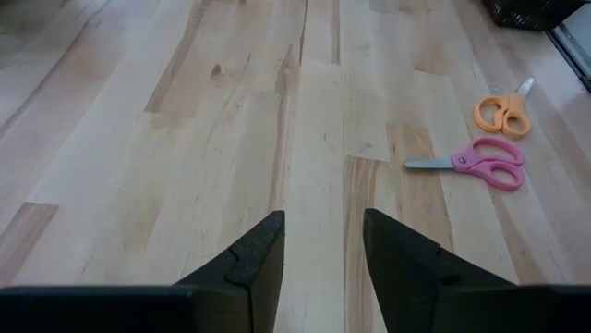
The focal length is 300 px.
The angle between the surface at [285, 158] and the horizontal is 0 degrees.
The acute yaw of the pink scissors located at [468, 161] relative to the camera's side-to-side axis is 7 degrees.
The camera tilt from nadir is 36 degrees.
